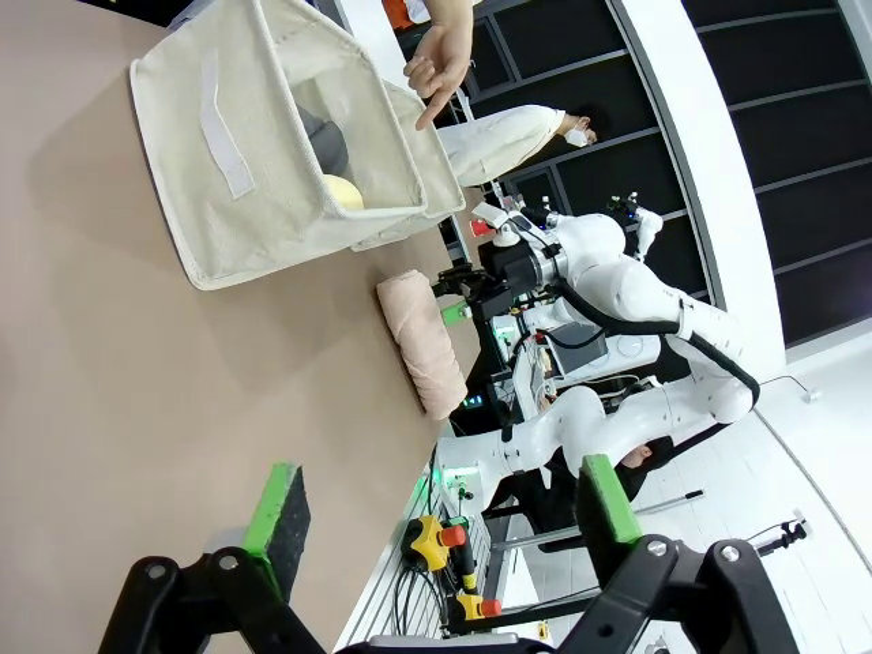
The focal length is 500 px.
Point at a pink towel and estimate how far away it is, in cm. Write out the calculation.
Position in the image: (424, 342)
Opposite edges: (397, 276), (450, 413)
Span in the image = √((450 - 397)² + (413 - 276)²) = 147 px
Physical span ≈ 21.4 cm
Depth = focal length · physical span / span in the image = 500 · 21.4 / 147 = 72.8 cm
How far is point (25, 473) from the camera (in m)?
0.182
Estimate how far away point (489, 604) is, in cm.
91.5
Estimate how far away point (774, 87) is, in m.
3.138
